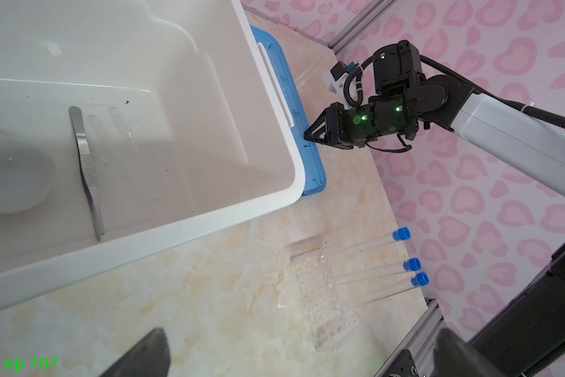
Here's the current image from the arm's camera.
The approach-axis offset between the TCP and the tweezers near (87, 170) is 20.3 centimetres.
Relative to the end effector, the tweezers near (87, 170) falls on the left.
